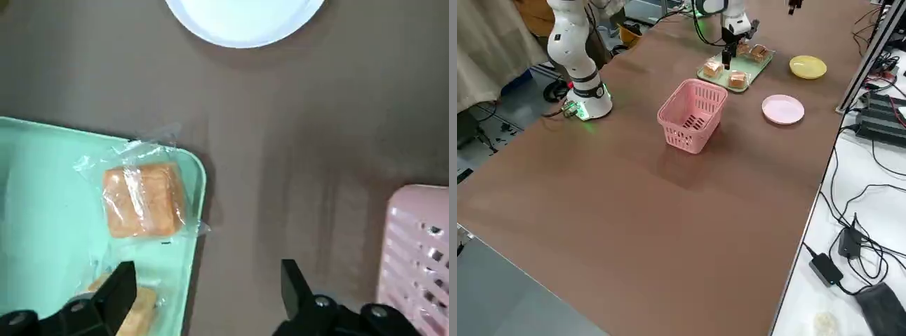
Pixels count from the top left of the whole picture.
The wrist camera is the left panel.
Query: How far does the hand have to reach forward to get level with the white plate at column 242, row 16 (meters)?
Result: About 0.160 m, forward only.
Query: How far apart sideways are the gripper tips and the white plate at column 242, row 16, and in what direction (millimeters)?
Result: Just about 26 mm right.
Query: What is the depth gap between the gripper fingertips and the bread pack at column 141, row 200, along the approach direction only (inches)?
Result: Around 4.6 in to go.
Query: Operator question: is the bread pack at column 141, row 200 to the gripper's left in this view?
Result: Yes.
